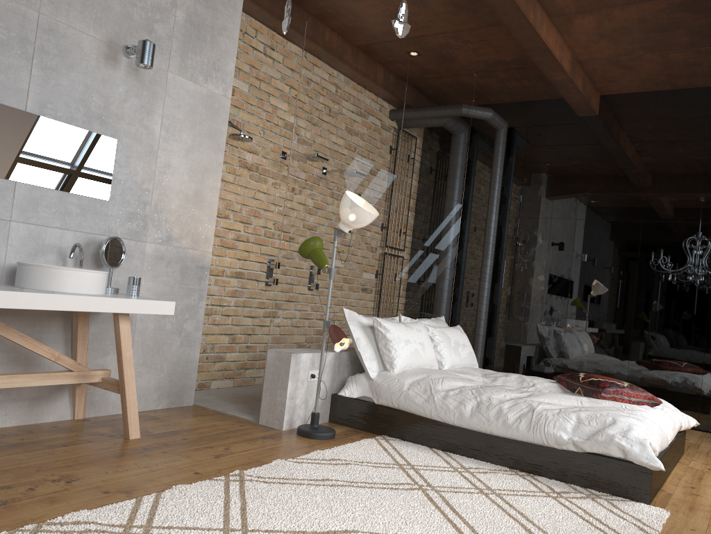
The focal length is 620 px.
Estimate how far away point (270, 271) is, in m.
5.556
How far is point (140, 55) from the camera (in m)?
3.663
